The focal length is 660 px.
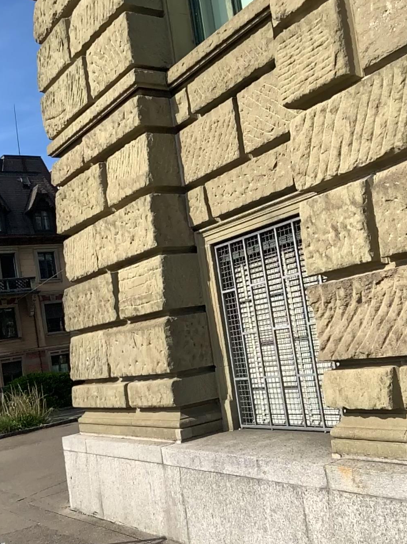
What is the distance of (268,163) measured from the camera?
15.2ft

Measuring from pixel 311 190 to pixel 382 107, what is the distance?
63 centimetres

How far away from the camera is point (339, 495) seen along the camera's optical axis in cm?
350

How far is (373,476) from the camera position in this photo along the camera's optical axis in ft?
11.0

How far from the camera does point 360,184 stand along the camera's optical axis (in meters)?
3.49

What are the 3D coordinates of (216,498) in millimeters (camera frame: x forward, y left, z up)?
(4428, -90, -1540)

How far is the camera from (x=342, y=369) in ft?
11.8

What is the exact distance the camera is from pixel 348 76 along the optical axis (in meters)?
3.53

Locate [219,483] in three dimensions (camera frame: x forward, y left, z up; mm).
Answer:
(4406, -110, -1428)

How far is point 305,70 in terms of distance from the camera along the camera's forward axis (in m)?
3.78

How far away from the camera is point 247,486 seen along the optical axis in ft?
13.7

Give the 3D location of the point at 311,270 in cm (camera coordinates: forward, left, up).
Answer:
(373, -62, 1)

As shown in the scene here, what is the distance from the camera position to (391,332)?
10.9 feet
